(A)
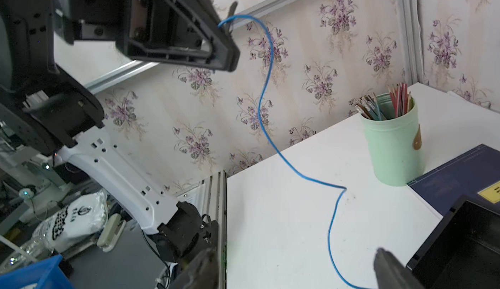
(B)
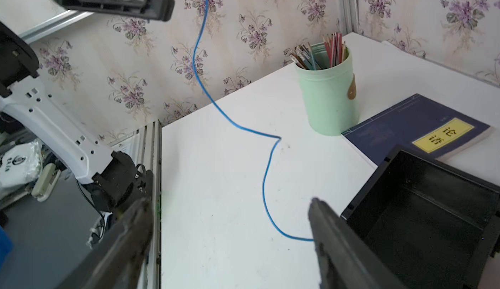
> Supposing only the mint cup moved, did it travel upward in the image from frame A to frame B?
Yes
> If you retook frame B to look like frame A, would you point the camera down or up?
Up
